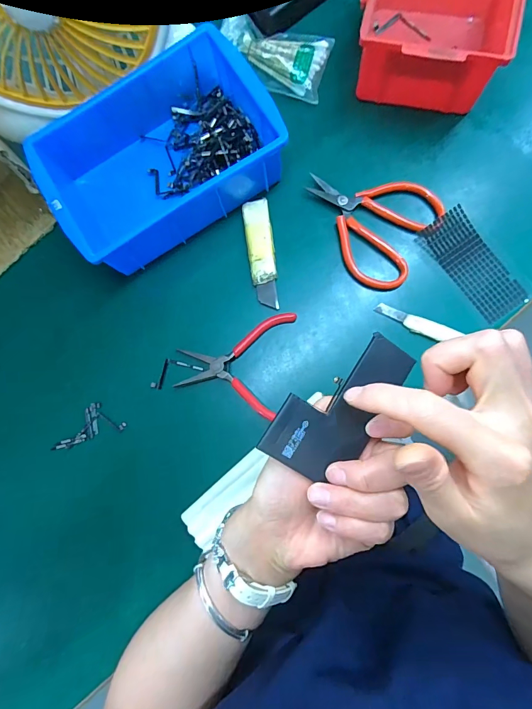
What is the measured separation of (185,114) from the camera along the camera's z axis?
1.218 feet

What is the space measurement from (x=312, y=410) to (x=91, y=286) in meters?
0.28

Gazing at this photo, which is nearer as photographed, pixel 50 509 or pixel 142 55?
pixel 142 55

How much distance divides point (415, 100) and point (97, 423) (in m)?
0.43

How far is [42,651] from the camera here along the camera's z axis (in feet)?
1.17

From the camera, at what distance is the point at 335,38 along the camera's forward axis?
1.209 feet

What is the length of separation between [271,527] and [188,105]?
0.39m

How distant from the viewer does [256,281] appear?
1.140 ft

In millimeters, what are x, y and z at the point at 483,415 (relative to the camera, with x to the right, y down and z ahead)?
(105, 30, 180)

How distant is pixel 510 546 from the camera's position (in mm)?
194

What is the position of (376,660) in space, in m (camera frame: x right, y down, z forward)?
(0.065, 0.180, 0.218)

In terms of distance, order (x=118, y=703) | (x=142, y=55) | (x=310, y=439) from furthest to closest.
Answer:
(x=142, y=55)
(x=118, y=703)
(x=310, y=439)

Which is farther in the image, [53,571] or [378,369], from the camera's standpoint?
[53,571]

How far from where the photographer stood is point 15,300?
1.234 ft

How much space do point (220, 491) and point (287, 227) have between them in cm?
25.3

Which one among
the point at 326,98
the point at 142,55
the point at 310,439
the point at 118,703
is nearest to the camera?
the point at 310,439

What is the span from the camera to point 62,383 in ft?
1.19

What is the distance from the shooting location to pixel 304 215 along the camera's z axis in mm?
361

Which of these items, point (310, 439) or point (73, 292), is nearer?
point (310, 439)

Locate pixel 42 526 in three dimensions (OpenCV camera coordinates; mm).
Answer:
(-225, 173, 375)

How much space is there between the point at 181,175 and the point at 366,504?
334mm

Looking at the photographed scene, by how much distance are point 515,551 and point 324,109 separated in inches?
15.39

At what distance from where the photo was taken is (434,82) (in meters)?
0.34
